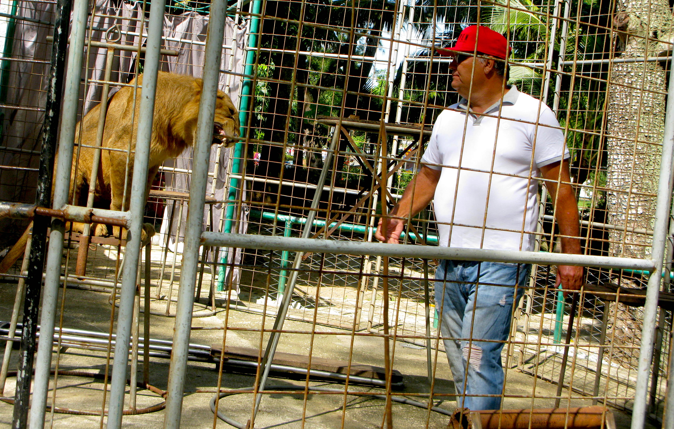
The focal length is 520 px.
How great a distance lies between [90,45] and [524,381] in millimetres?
4219

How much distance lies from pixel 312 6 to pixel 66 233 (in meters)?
13.4

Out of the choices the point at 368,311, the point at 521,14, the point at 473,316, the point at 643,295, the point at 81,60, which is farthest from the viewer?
the point at 521,14

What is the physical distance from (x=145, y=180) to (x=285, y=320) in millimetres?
4015

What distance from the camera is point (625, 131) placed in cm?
619

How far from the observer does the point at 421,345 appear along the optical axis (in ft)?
17.8

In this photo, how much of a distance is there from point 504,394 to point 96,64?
21.5ft

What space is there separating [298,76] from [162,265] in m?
7.91

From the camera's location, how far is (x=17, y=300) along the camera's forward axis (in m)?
2.65

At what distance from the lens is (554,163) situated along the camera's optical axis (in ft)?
8.45

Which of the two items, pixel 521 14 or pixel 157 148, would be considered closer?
pixel 157 148

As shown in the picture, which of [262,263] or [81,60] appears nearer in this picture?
[81,60]

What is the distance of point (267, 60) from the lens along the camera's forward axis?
1083 cm

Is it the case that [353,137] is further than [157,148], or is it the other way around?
[353,137]

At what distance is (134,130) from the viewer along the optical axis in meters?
4.43

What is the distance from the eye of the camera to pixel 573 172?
6.88 metres

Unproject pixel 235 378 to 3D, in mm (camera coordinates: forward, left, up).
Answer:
(3783, 744, -1204)

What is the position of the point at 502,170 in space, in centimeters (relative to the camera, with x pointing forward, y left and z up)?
(259, -83, 22)

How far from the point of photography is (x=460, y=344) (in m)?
2.65

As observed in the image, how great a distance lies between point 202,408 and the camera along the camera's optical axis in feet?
10.4

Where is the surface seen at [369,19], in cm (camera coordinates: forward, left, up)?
(755, -48, 285)

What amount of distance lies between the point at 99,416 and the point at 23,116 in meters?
5.23

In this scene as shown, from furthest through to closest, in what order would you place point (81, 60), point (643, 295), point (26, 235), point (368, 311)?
point (368, 311)
point (26, 235)
point (643, 295)
point (81, 60)
